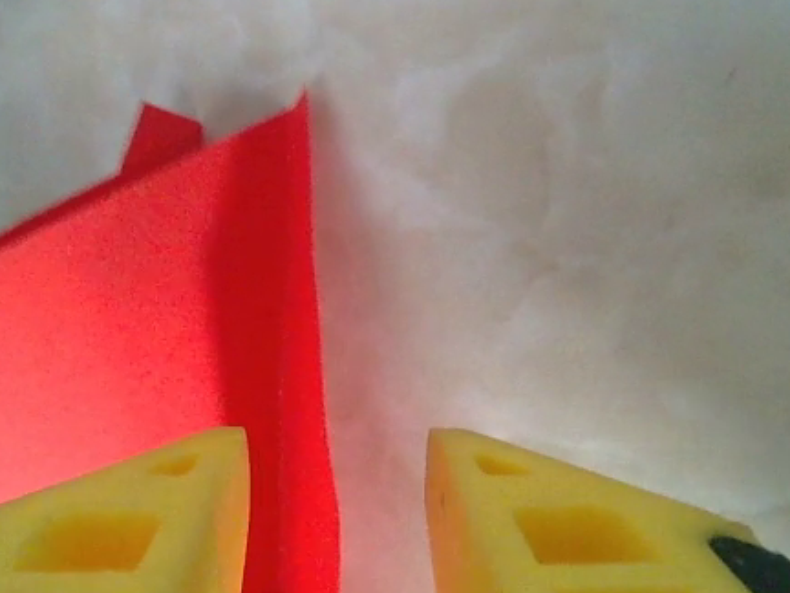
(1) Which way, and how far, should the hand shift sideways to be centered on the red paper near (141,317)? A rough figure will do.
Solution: Left: 3 centimetres.
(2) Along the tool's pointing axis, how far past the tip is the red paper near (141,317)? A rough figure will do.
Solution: ~4 centimetres.
